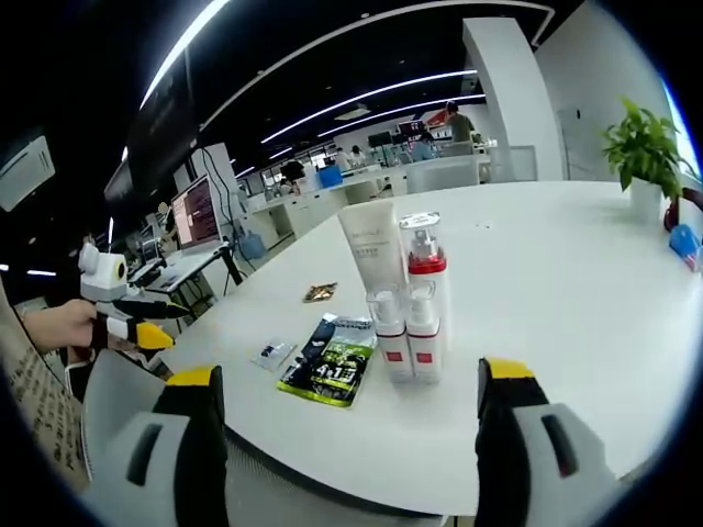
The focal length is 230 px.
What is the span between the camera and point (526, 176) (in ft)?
4.326

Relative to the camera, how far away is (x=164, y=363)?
37.3cm

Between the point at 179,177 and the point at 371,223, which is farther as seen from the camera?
the point at 179,177

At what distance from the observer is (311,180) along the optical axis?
2.907m

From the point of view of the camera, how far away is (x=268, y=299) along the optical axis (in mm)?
524

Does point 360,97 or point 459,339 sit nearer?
point 459,339

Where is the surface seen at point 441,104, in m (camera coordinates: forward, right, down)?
(4.288, 2.197, -3.807)

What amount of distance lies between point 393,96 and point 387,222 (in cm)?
591.0

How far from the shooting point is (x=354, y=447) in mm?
172

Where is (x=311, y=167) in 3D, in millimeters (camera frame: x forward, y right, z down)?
(2853, -510, -1264)

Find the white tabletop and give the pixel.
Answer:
[550,286]

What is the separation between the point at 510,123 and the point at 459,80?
330.6 centimetres

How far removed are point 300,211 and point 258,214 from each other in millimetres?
1039

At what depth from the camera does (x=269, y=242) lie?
3735 millimetres

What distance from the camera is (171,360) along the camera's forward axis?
1.235ft

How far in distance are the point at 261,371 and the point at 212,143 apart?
5299mm

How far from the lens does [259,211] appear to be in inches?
130.77

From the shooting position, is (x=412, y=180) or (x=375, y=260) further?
(x=412, y=180)
